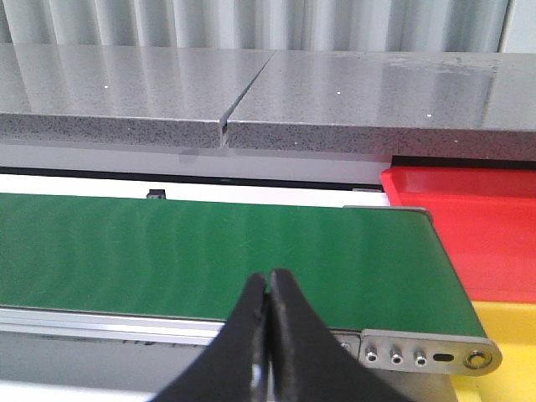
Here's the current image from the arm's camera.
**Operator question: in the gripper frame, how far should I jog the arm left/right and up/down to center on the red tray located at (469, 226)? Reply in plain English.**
Move 232 mm right and 138 mm down.

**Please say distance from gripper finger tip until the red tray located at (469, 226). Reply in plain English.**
437 mm away.

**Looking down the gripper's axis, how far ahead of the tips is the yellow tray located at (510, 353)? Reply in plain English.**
It's 161 mm.

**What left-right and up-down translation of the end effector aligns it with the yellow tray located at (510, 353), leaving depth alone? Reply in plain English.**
About 185 mm right and 159 mm down.

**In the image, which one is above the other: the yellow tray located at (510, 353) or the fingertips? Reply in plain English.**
The fingertips appear above the yellow tray located at (510, 353) in the image.

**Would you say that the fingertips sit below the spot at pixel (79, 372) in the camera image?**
No.

